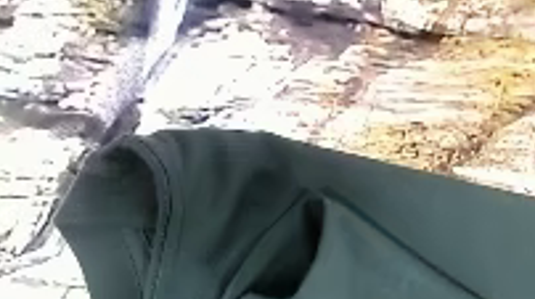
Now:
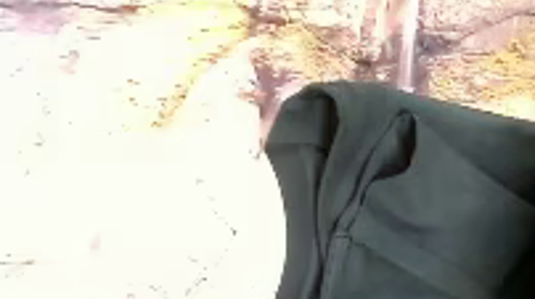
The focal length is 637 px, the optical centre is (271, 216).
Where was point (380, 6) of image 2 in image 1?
out of view
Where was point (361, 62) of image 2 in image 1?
out of view
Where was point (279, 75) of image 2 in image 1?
out of view
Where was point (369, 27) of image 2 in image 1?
out of view
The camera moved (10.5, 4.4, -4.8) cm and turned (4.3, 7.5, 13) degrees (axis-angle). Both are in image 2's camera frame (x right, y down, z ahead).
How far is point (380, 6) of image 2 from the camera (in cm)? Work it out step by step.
Match in image 1: out of view, so can't triangulate
Depth by eye ≈ 42.9 cm
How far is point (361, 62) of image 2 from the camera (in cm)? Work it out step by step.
Match in image 1: out of view, so can't triangulate
Depth by eye ≈ 43.0 cm
